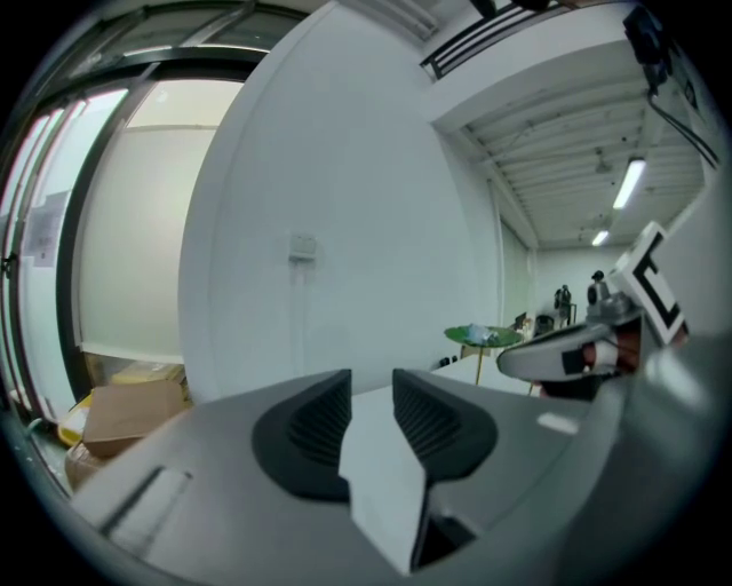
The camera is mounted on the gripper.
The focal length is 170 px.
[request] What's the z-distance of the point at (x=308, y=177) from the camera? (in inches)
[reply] Approx. 21.7 inches
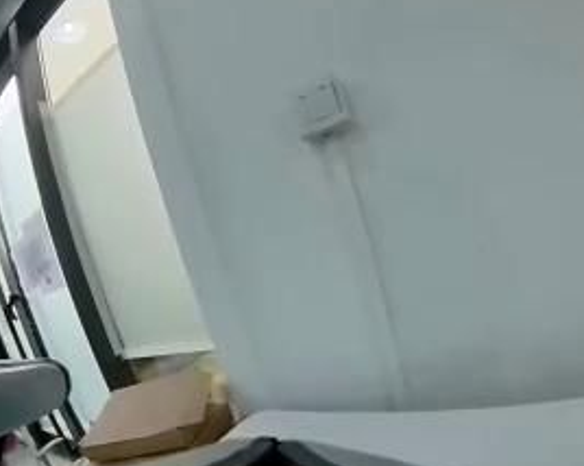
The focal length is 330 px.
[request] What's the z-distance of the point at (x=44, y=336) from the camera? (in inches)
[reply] Approx. 63.7 inches
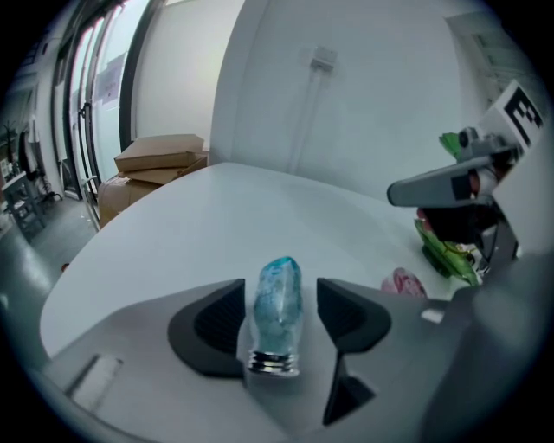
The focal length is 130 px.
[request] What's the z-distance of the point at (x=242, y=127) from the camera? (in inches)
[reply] Approx. 17.8 inches
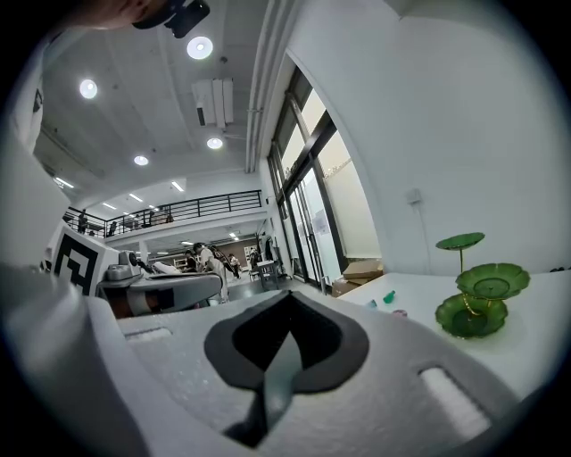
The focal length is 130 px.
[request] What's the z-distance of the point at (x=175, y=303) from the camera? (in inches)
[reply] Approx. 4.0 inches
